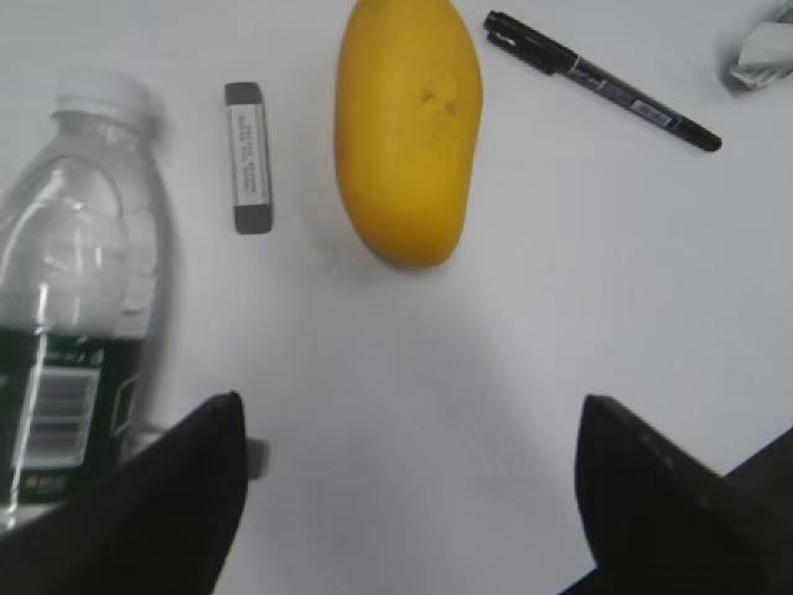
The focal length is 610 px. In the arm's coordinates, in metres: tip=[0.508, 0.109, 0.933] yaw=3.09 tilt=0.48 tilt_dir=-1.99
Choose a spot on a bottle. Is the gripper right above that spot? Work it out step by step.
Bottle: pixel (78, 236)
Going straight down, the gripper lands at: (339, 380)
Gap right in the picture ≈ -0.095 m
Gap up in the picture ≈ 0.054 m
Picture right, in the arm's axes = (cos(yaw), sin(yaw)) = (cos(3.09), sin(3.09)) = (-0.999, 0.052)
Picture up, in the arm's axes = (-sin(yaw), cos(yaw)) = (-0.052, -0.999)
Move = gap right × picture right + gap up × picture up = -0.095 × (-0.999, 0.052) + 0.054 × (-0.052, -0.999) = (0.092, -0.059) m
Target = tip + move = (0.508, 0.109) + (0.092, -0.059) = (0.600, 0.050) m
Distance to move = √(0.092² + (-0.059)²) = 0.109 m
Lined up (within 0.02 m)? 0.109 ≥ 0.02, so no
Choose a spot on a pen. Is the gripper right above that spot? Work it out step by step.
Pen: pixel (549, 56)
Going straight down, the gripper lands at: (339, 380)
Gap right in the picture ≈ 0.099 m
Gap up in the picture ≈ 0.156 m
Picture right, in the arm's axes = (cos(yaw), sin(yaw)) = (cos(3.09), sin(3.09)) = (-0.999, 0.052)
Picture up, in the arm's axes = (-sin(yaw), cos(yaw)) = (-0.052, -0.999)
Move = gap right × picture right + gap up × picture up = 0.099 × (-0.999, 0.052) + 0.156 × (-0.052, -0.999) = (-0.107, -0.151) m
Target = tip + move = (0.508, 0.109) + (-0.107, -0.151) = (0.401, -0.042) m
Distance to move = √((-0.107)² + (-0.151)²) = 0.185 m
Lined up (within 0.02 m)? 0.185 ≥ 0.02, so no
